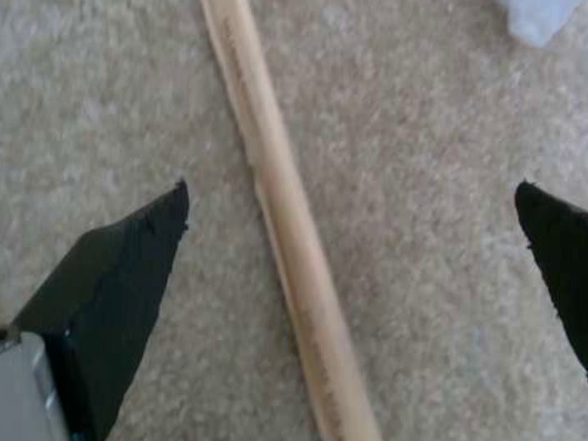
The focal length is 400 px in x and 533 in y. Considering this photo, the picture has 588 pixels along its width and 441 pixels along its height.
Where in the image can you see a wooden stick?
(279, 201)

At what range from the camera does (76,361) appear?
74 mm

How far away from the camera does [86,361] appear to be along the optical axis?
0.08 meters

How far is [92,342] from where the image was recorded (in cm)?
7.9

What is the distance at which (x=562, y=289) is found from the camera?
99 millimetres

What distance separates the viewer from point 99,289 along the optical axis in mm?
82
